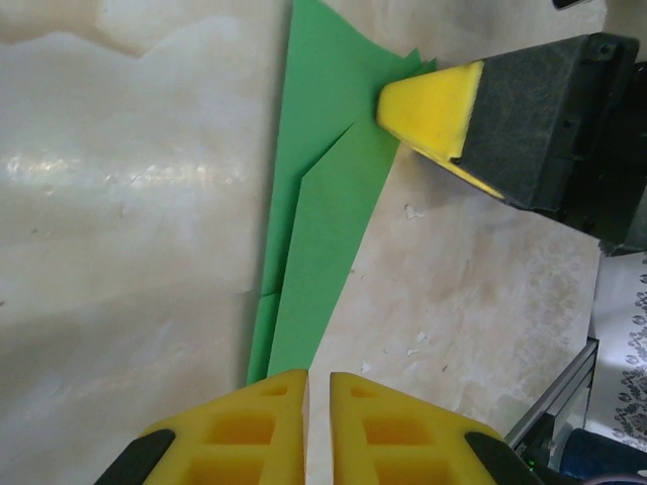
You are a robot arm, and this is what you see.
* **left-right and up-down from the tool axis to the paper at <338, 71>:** 0.6 cm to the right, 6.6 cm up
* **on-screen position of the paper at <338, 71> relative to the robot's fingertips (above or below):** above
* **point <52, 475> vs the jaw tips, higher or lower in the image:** lower
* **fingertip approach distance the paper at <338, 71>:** 8.8 cm
